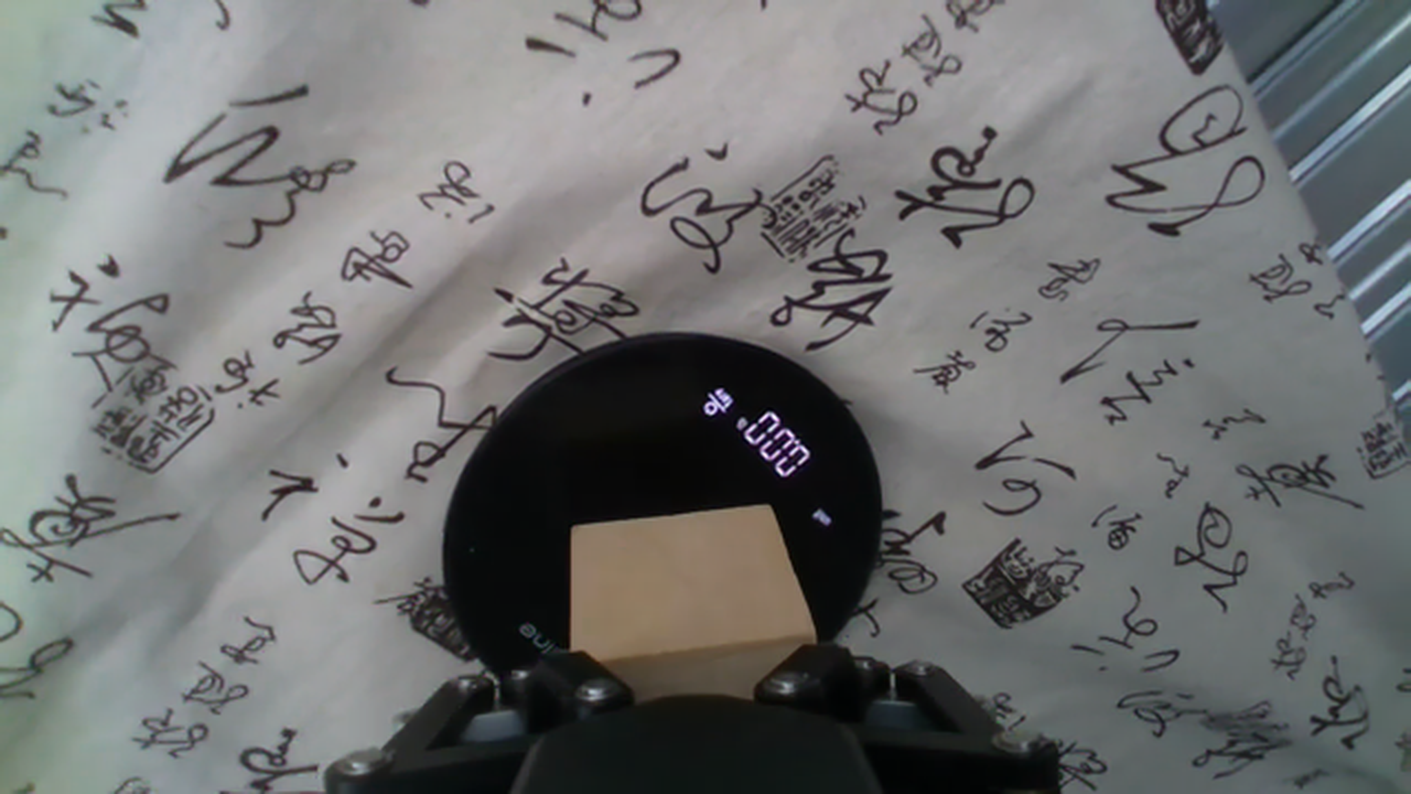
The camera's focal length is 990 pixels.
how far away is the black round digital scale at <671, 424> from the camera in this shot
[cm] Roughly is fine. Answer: 31 cm
